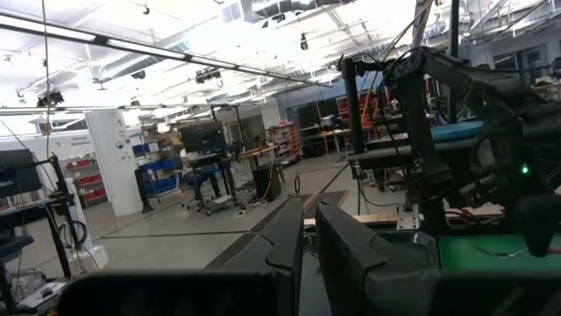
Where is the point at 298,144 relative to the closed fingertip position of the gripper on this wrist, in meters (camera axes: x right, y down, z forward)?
(0.336, -0.385, 6.192)

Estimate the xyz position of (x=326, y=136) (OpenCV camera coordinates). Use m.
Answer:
(0.974, -0.545, 6.343)

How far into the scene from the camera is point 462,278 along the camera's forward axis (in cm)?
3.4

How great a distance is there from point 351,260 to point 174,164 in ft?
20.26

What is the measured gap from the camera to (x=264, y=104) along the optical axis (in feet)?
20.43

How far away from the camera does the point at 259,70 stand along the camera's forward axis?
5.94 metres

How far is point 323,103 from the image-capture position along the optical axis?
247.32 inches

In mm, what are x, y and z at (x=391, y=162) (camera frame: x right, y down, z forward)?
(496, 8, 1294)

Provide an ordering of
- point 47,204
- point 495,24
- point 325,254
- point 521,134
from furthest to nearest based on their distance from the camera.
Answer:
point 495,24 > point 47,204 > point 521,134 > point 325,254

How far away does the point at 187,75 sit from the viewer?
598.2 cm

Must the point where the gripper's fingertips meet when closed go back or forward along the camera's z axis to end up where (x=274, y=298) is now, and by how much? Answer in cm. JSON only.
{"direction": "back", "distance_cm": 7.4}

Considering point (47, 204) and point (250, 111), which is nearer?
point (47, 204)

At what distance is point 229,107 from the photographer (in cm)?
616.4

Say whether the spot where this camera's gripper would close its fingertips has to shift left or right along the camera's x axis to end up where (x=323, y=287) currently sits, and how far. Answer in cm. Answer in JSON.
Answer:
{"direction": "right", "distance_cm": 7.6}

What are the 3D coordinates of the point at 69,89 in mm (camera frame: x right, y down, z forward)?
(-4063, -1368, 5350)

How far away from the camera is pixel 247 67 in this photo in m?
5.84

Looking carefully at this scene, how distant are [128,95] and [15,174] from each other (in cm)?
388.4

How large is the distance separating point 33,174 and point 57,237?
76.4 centimetres

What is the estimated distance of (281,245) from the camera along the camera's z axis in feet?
0.22

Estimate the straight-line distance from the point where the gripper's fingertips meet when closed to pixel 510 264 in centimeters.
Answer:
66.2

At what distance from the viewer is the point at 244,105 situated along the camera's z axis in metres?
6.18

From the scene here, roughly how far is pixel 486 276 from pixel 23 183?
3281mm

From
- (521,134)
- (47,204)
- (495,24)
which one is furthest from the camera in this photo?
(495,24)

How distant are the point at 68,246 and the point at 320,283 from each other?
346.3cm

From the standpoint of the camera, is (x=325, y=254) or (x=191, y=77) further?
(x=191, y=77)

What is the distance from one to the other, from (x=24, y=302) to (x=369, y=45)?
256.67 inches

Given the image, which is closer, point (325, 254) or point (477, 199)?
point (325, 254)
